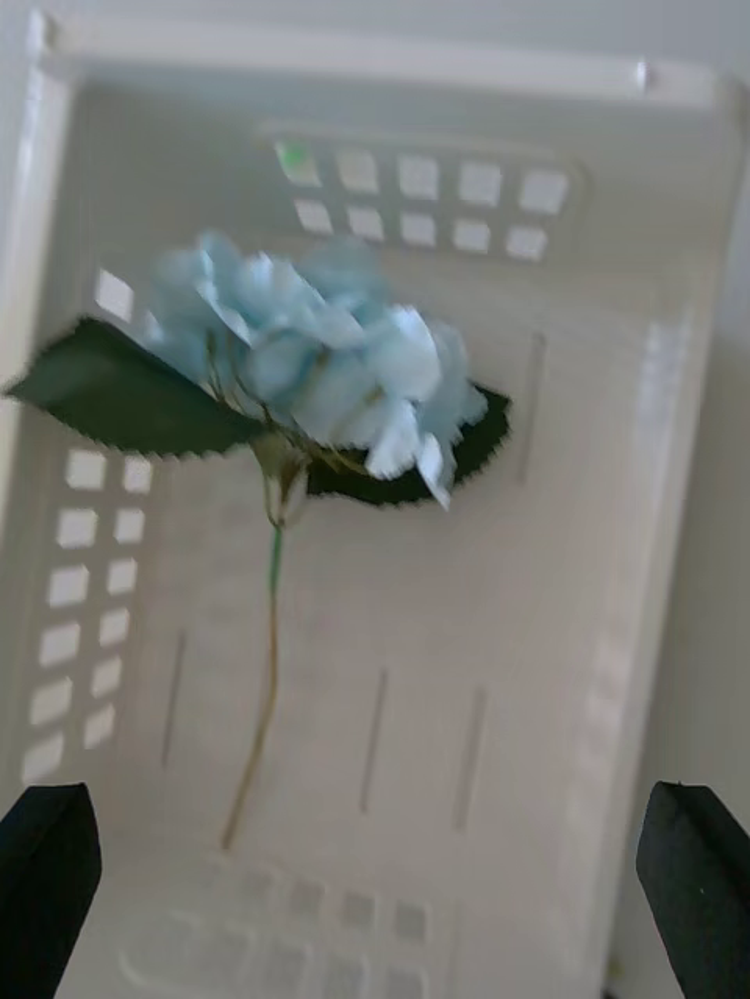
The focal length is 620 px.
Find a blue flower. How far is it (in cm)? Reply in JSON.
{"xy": [328, 345], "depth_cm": 22.2}
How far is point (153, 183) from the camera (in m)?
0.27
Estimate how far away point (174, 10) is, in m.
0.33
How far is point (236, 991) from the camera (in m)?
0.24
